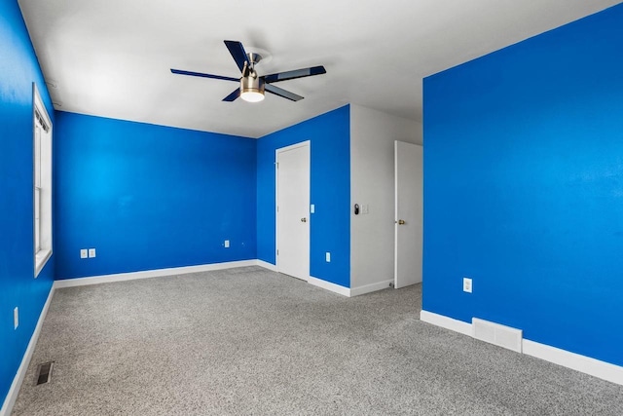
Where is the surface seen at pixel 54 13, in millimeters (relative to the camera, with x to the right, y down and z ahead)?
(-1697, -1288, 2143)

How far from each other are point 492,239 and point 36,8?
365cm

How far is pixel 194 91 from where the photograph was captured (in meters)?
3.53

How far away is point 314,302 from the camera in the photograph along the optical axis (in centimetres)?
372

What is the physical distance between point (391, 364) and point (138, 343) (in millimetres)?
1994

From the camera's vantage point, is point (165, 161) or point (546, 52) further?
point (165, 161)

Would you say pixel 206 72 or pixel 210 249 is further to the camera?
pixel 210 249

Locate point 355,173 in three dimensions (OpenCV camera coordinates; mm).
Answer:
(551, -424, 4031)

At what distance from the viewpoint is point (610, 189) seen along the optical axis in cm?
208

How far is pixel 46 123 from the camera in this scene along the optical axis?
11.7ft

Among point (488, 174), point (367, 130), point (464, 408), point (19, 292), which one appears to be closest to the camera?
point (464, 408)

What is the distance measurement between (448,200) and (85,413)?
3005 millimetres

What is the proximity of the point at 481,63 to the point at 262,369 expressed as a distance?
2.95 meters

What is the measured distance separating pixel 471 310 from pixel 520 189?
108 cm

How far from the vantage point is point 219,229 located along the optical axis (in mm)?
5621

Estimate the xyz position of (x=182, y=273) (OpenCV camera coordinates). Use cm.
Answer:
(-208, 105, 523)

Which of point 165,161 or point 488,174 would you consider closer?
point 488,174

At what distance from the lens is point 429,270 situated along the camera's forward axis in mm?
3133

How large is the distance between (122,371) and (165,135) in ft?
12.5

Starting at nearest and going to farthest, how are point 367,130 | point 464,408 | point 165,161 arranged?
point 464,408 < point 367,130 < point 165,161

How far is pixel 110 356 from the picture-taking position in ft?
7.88

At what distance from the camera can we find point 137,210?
16.1ft

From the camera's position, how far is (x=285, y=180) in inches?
205
